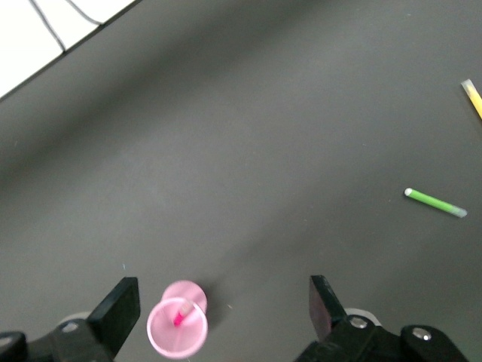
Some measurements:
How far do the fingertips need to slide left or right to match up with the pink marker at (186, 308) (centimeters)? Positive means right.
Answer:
-8.1
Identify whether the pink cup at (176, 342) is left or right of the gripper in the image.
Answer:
left
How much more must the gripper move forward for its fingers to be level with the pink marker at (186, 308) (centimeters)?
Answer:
28.5
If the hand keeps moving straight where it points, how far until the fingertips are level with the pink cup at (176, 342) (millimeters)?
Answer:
285
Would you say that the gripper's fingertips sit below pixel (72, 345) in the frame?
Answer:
no
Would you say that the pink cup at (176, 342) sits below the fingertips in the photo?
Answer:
yes
